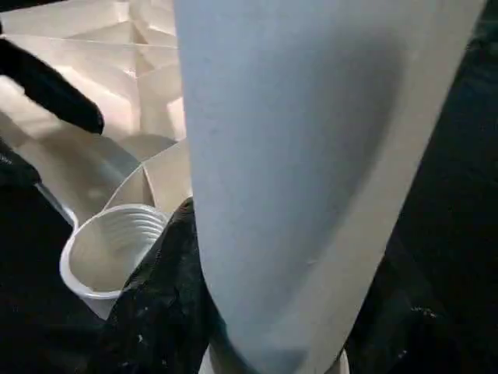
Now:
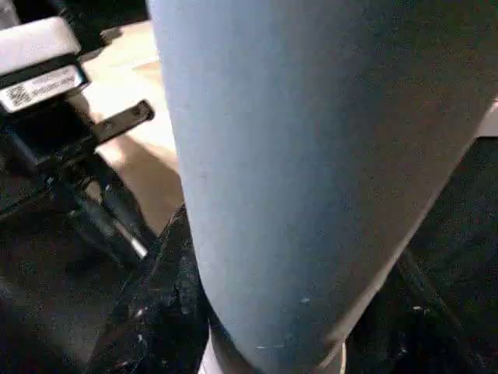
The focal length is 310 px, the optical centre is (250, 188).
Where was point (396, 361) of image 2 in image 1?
on the gripper
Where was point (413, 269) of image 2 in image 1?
on the gripper
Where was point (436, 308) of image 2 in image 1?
on the gripper
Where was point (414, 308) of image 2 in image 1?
on the gripper
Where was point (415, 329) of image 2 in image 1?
on the gripper
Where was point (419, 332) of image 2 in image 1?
on the gripper
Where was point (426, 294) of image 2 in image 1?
on the gripper
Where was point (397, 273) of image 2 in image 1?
on the gripper
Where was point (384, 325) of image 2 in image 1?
on the gripper
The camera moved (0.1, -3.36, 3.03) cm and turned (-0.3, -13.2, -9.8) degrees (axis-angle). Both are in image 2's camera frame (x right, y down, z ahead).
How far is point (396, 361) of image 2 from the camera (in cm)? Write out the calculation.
Match in image 1: it moves with the camera, so can't triangulate
Depth by eye ≈ 6.8 cm
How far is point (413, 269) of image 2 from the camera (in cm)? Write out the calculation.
Match in image 1: it moves with the camera, so can't triangulate
Depth by eye ≈ 7.5 cm
